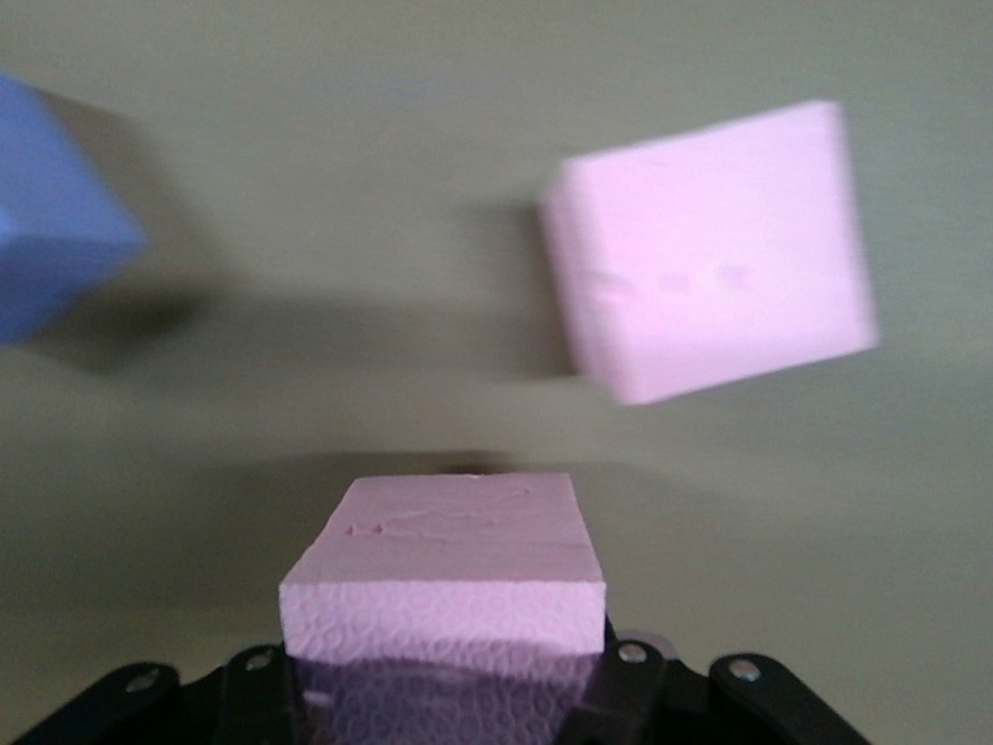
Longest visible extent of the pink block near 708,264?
86 mm

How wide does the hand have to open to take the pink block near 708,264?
58 mm

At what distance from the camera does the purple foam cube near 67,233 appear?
164 mm

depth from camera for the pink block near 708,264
139 mm

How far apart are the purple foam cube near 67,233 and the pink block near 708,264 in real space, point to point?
170 mm

